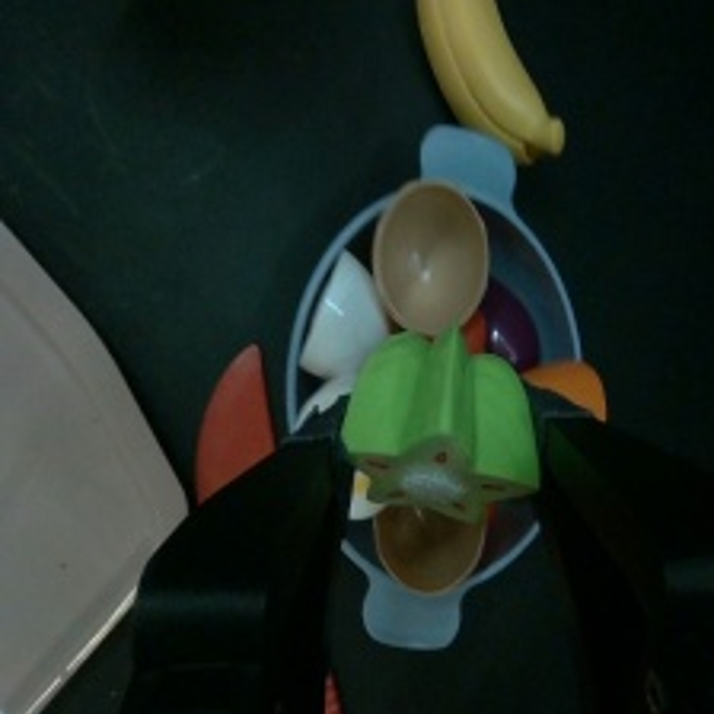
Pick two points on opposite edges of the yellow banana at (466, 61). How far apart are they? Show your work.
Real span ≈ 5.0 cm
Opposite edges: (435, 77), (509, 41)
Span in pixels = sqrt((509 - 435)^2 + (77 - 41)^2) = 82 px
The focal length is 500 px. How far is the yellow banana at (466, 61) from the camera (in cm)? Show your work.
Distance = focal length * real span / span in pixels = 500 * 5.0 / 82 = 30.5 cm
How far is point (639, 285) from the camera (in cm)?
36.7
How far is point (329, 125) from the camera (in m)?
0.323
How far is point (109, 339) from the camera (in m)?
0.298
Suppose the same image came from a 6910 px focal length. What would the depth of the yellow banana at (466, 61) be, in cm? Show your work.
Distance = focal length * real span / span in pixels = 6910 * 5.0 / 82 = 421.3 cm
